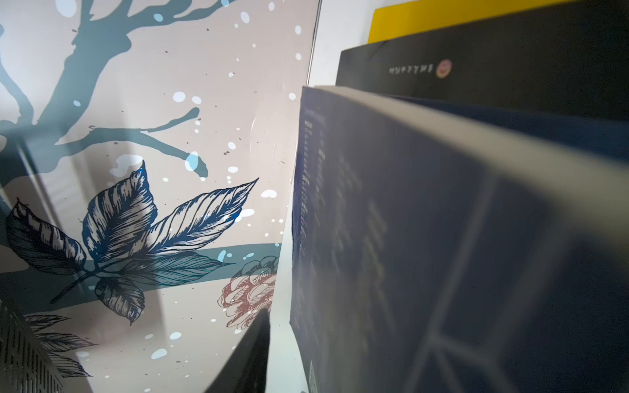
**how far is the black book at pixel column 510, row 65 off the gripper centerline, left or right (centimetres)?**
6.3 cm to the right

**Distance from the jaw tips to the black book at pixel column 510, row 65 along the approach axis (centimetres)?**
around 1.9 cm

